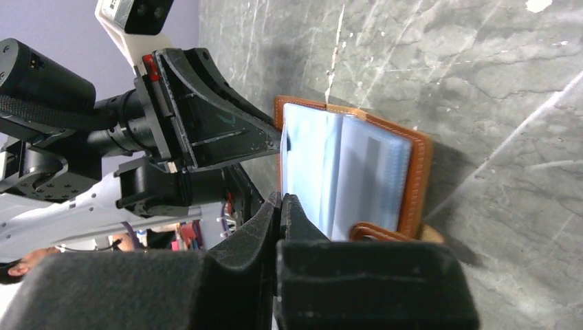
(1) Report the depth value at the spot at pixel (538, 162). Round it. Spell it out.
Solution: four inches
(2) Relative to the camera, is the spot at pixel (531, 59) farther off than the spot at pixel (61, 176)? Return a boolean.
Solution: false
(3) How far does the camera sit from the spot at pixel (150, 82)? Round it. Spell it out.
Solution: nine inches
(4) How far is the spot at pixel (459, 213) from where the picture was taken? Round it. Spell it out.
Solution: five inches
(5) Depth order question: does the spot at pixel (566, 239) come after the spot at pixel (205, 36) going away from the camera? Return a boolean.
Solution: false
